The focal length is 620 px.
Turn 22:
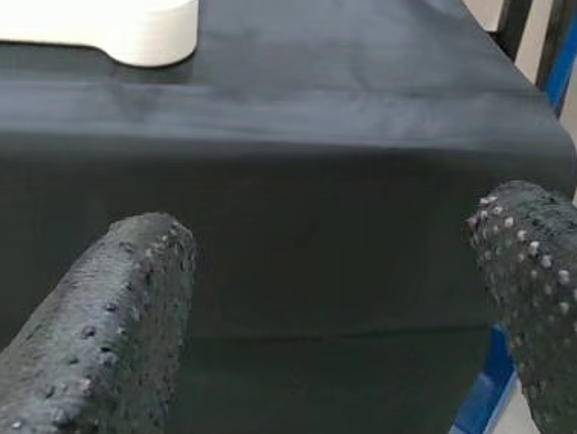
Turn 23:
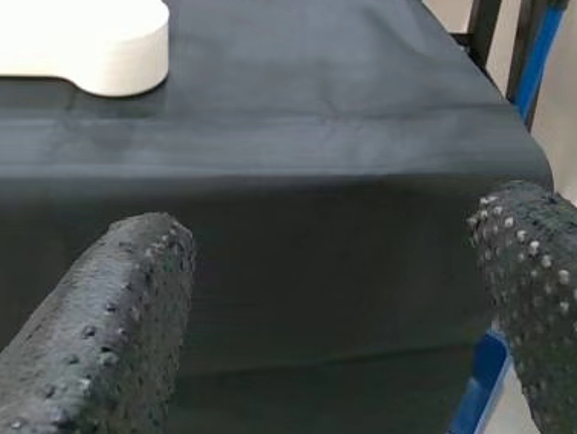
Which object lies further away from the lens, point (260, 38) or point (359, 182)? point (260, 38)
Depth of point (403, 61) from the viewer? approx. 379 mm
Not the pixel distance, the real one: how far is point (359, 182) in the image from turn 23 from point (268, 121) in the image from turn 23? approx. 61 mm
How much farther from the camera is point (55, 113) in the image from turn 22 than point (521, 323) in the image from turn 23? 221 mm
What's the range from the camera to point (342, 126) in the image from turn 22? approx. 318 mm
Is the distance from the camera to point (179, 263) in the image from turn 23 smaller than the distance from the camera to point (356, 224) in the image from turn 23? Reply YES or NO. YES
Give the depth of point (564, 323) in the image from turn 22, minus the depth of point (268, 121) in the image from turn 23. -248 mm
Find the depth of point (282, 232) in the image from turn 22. approx. 327 mm
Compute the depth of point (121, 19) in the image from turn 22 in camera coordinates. approx. 327 mm
